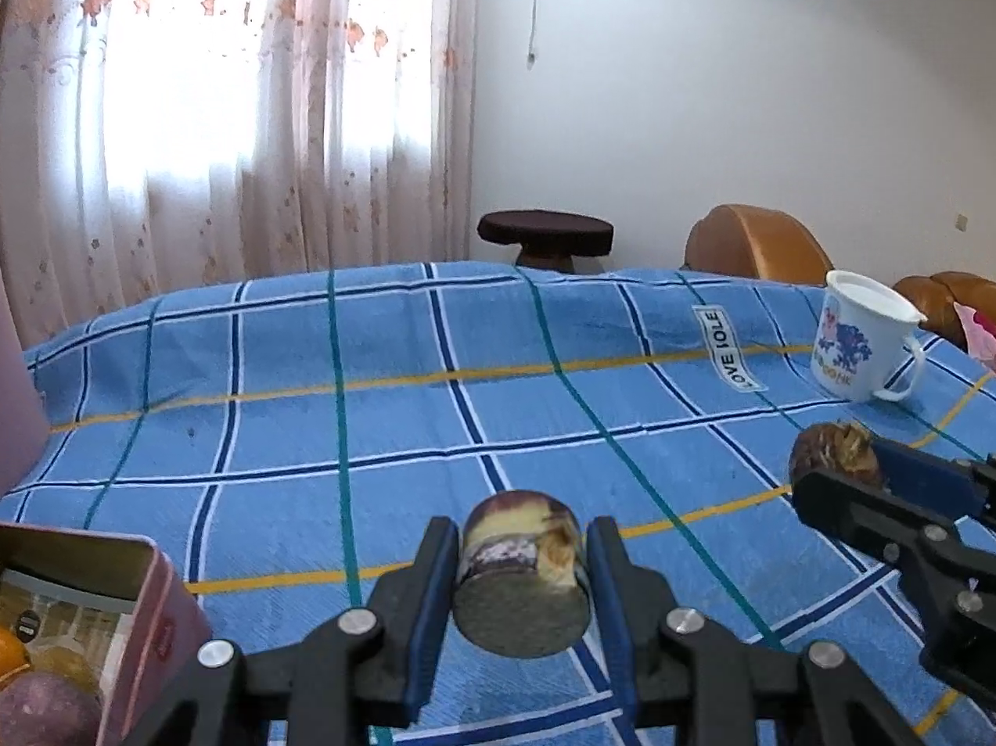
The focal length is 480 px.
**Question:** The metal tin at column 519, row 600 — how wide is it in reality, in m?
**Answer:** Probably around 0.029 m.

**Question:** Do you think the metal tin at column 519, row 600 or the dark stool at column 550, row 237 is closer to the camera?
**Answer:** The metal tin is closer.

